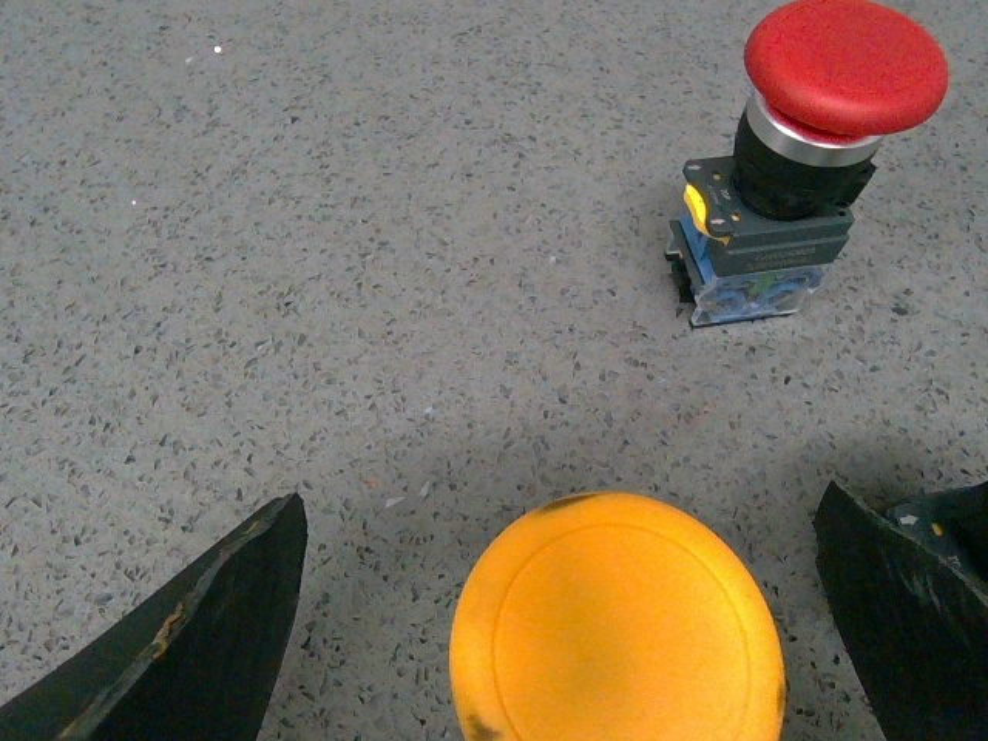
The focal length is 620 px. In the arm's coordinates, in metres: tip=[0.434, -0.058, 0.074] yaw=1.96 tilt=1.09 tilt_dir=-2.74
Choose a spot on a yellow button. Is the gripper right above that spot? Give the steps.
Yellow button: at (612, 624)
Where the gripper would land: (532, 582)
Gap right in the picture ≈ 0.005 m
Gap up in the picture ≈ -0.022 m
Picture right, in the arm's axes = (cos(yaw), sin(yaw)) = (cos(1.96), sin(1.96)) = (-0.379, 0.925)
Picture up, in the arm's axes = (-sin(yaw), cos(yaw)) = (-0.925, -0.379)
Move = gap right * picture right + gap up * picture up = 0.005 * (-0.379, 0.925) + (-0.022) * (-0.925, -0.379) = (0.018, 0.013) m
Goal = tip + move = (0.434, -0.058) + (0.018, 0.013) = (0.452, -0.045) m
Length of the move = sqrt(0.018^2 + 0.013^2) = 0.022 m
Lined up (within 0.02 m)? 0.022 >= 0.02, so no
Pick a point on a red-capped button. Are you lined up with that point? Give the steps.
Red-capped button: at (849, 68)
Where the gripper would land: (532, 582)
Gap right in the picture ≈ 0.059 m
Gap up in the picture ≈ 0.078 m
Picture right, in the arm's axes = (cos(yaw), sin(yaw)) = (cos(1.96), sin(1.96)) = (-0.379, 0.925)
Picture up, in the arm's axes = (-sin(yaw), cos(yaw)) = (-0.925, -0.379)
Move = gap right * picture right + gap up * picture up = 0.059 * (-0.379, 0.925) + 0.078 * (-0.925, -0.379) = (-0.095, 0.025) m
Goal = tip + move = (0.434, -0.058) + (-0.095, 0.025) = (0.339, -0.033) m
Length of the move = sqrt((-0.095)^2 + 0.025^2) = 0.098 m
Lined up (within 0.02 m)? 0.098 >= 0.02, so no
